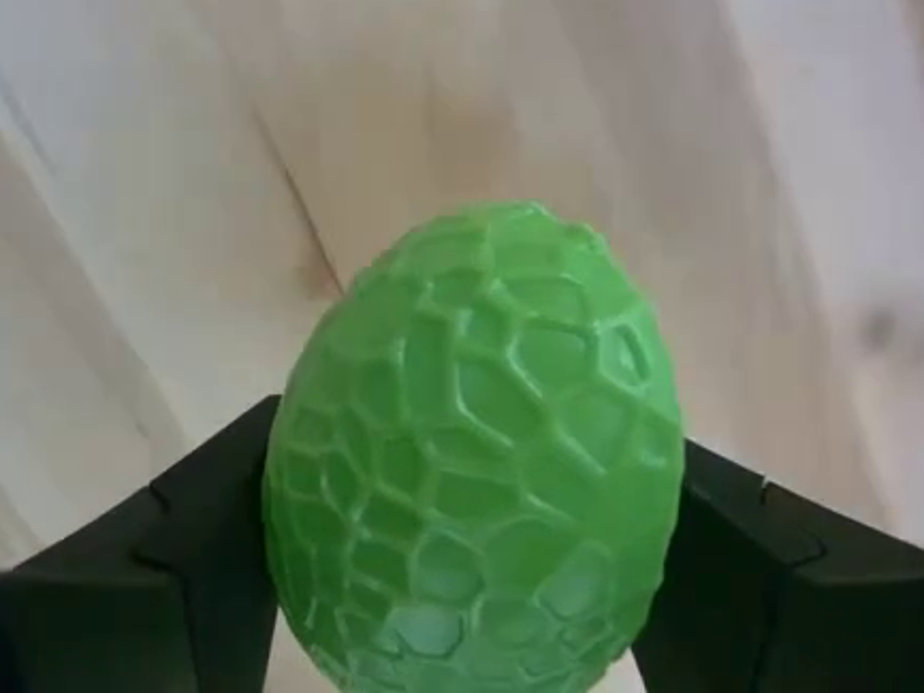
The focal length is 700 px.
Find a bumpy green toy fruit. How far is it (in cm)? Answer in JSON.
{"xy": [476, 461], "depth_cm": 6.7}
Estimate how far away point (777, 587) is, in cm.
6.0
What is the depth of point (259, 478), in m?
0.078
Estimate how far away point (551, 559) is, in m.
0.067
